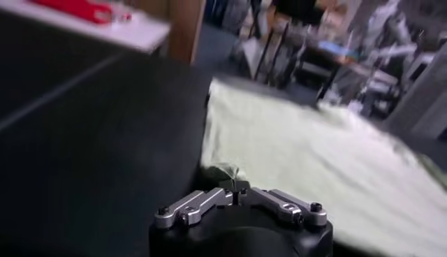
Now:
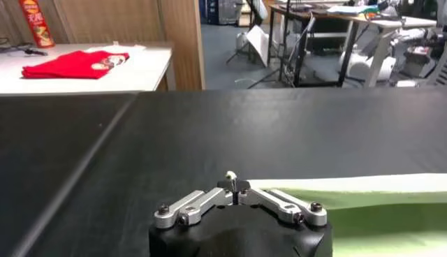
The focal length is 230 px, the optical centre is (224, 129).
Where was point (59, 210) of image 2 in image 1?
[46, 101]
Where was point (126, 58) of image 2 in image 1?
[127, 17]
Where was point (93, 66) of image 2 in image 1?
[95, 13]
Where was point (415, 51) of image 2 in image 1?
[379, 105]
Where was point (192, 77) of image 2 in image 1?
[182, 58]
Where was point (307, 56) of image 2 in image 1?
[292, 82]
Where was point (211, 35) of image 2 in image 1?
[210, 35]
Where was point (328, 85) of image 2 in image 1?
hidden
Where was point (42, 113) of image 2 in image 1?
[38, 32]
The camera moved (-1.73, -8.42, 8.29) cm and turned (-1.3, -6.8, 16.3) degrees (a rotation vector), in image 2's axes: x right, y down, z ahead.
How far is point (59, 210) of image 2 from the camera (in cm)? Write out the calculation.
In image 1: (46, 101)
Lens distortion: small
Without the rotation = (46, 101) rotated by (1.3, 6.8, -16.3) degrees = (84, 142)
Shift in y = 142 - 210 = -68 px
Pixels from centre = 142 - 129 = 13 px
Depth = (focal length · move down - pixels from centre · move ahead) / shift = (230 · (-8.42) - 13 · 8.29) / (-68) = (-1936.6 - 107.77) / (-68) = -2044.37 / (-68) = 30.1 cm
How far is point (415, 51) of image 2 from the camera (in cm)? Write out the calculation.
In image 1: (379, 105)
Lens distortion: small
Without the rotation = (379, 105) rotated by (1.3, 6.8, -16.3) degrees = (407, 46)
Shift in x = 407 - 415 = -8 px, too small to triangulate
Estimated depth ≈ 272.1 cm
